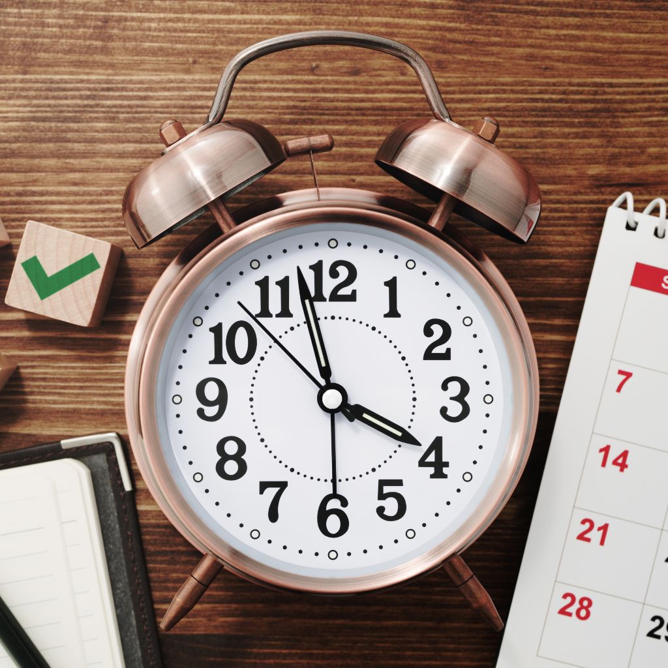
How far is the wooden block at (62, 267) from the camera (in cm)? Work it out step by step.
Edges: (14, 262), (110, 290)
True size ≈ 2.9 cm
Apparent size = √((110 − 14)² + (290 − 262)²) = 100 px
Focal length ≈ 1340 px
Distance = focal length × true size / apparent size = 1340 × 2.9 / 100 = 38.9 cm
